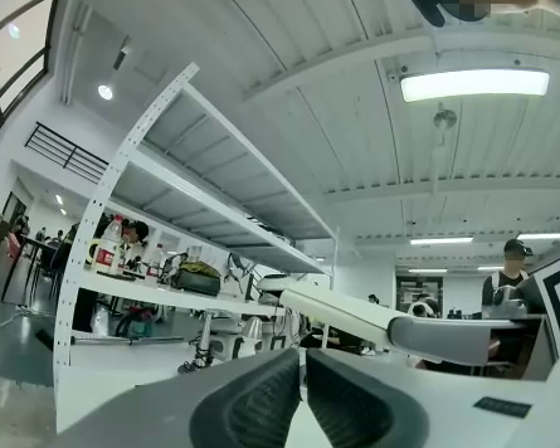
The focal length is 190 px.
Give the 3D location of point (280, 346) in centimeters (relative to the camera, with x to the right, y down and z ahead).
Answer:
(-1.6, 96.9, 131.7)

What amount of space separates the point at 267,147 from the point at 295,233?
104.4cm

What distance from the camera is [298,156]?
2428mm

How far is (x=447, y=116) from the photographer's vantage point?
3.427 feet

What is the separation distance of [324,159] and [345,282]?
3.738 m

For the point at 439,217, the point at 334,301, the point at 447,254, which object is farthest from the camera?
the point at 447,254

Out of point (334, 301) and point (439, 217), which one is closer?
point (334, 301)

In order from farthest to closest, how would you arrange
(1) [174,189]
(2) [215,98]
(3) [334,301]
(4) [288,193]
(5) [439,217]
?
1. (5) [439,217]
2. (2) [215,98]
3. (4) [288,193]
4. (1) [174,189]
5. (3) [334,301]

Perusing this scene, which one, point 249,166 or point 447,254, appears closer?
point 249,166

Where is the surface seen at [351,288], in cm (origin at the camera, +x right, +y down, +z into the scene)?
(196.0, 175.9, 475.6)

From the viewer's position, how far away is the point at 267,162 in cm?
114.0

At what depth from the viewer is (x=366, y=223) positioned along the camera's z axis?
12.058ft

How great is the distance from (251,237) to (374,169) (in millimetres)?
1972

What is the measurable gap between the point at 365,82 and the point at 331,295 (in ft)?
6.229

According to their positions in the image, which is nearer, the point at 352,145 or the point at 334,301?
the point at 334,301

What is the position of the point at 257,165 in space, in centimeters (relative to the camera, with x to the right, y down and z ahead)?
(-14.2, -36.4, 117.6)

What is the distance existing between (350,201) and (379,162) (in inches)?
31.09

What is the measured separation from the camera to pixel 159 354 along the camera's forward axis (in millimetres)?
753

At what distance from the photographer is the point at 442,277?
444.2cm

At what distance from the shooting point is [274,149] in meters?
2.249

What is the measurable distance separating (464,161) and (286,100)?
217.9cm

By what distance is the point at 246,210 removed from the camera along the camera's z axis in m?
1.793

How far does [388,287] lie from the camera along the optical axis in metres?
4.362
